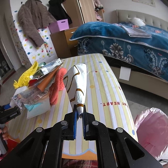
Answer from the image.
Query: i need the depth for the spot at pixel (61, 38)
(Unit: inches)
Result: Estimated at 49.1 in.
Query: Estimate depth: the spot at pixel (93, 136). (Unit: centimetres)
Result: That's 6.0 cm.
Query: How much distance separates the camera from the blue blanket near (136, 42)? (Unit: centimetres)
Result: Looks like 33.0 cm.
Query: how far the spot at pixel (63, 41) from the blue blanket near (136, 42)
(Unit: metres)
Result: Around 1.279 m, point to point.
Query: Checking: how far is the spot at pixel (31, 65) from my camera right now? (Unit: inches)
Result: Somewhere near 50.2 in.
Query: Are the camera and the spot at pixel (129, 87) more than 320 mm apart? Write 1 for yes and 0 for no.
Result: 1
